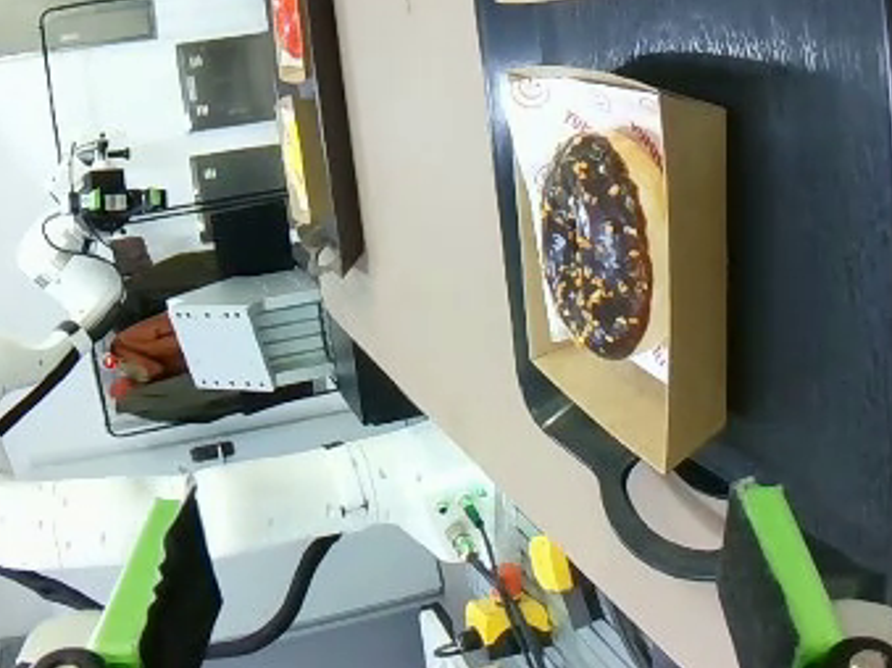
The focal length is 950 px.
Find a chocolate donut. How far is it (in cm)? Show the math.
Location: (595, 245)
Opposite edges: (595, 132), (595, 353)
Span in the image = 353 - 132 = 221 px
Actual span ~ 9.2 cm
Distance = focal length * actual span / span in the image = 950 * 9.2 / 221 = 39.5 cm
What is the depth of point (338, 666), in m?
4.731
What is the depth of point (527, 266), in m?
0.472
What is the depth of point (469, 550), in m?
1.114
